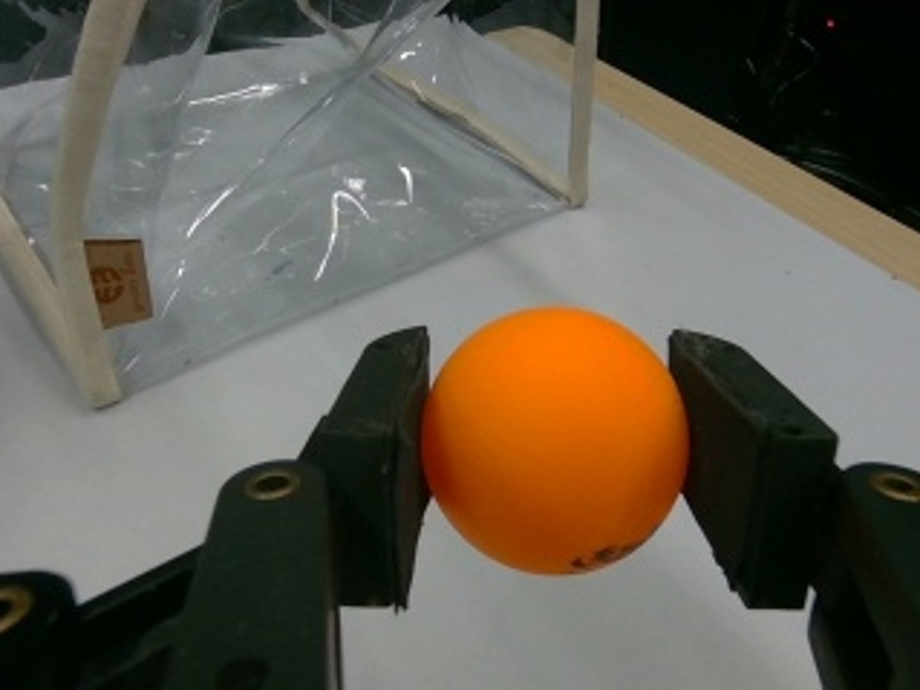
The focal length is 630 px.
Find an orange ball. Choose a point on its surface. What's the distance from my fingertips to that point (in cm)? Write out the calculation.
Where the fingertips would meet: at (547, 379), depth ≈ 11.2 cm
Orange ball: at (555, 434), depth ≈ 7.2 cm
Forward = object depth - fingertip depth = 7.2 - 11.2 = -4.0 cm
Right of the fingertips ≈ -0.2 cm
Down from the fingertips ≈ 0.4 cm
Straight-line distance = √(forward² + right² + down²) = √((-4.0)² + (-0.2)² + 0.4²) = 4.0 cm
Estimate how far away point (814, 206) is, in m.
0.411
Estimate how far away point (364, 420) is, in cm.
7.1
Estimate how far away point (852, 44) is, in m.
1.681
